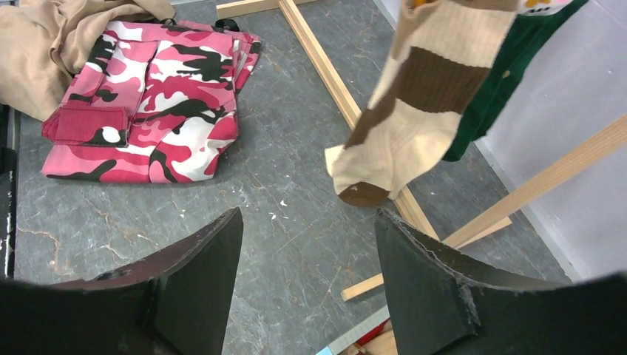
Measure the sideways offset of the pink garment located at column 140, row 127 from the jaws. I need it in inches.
left 10.0 in

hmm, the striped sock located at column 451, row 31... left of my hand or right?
right

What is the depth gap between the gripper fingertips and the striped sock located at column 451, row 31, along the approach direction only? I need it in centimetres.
approx. 14.1 cm

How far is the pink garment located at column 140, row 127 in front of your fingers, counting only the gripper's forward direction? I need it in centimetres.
approx. 27.7 cm

